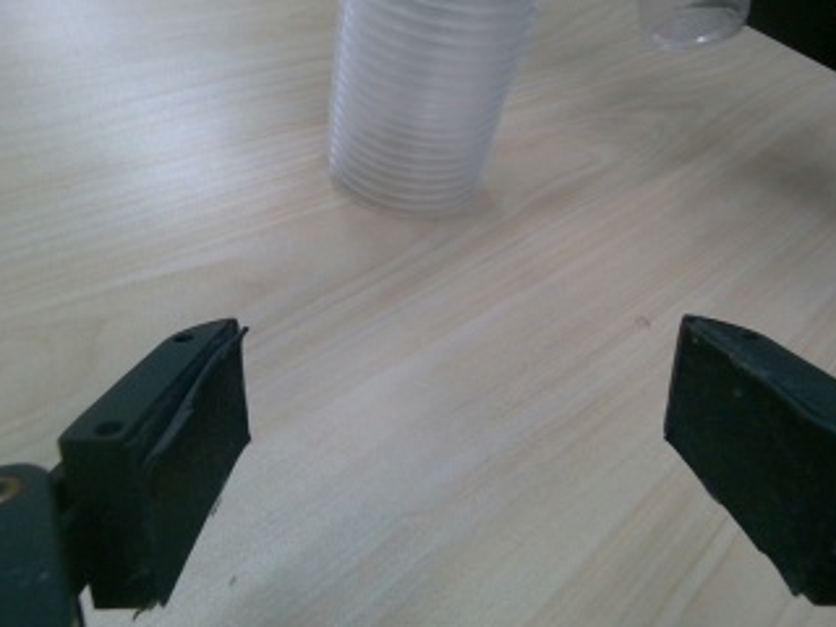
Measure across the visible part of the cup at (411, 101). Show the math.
Real span ~ 6.5 cm
Edges: (334, 95), (500, 108)
Apparent span = sqrt((500 - 334)**2 + (108 - 95)**2) = 167 px
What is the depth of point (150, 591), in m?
0.068
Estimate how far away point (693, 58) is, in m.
0.419
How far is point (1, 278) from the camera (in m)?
0.184
